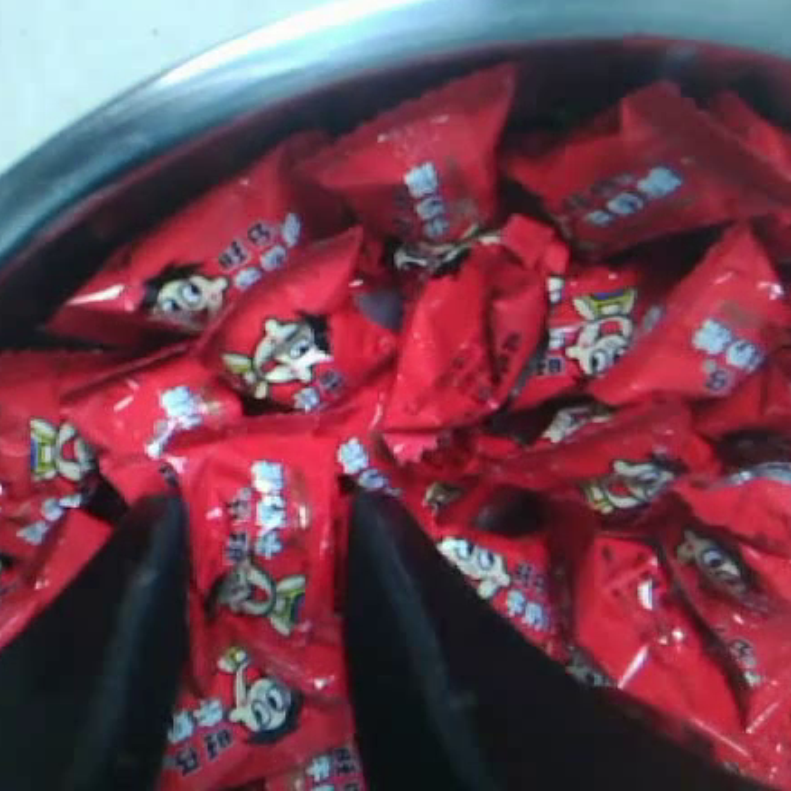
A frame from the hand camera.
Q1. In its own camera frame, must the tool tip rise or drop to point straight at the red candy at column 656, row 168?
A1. up

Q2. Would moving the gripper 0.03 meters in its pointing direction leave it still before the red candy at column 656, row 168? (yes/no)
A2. no

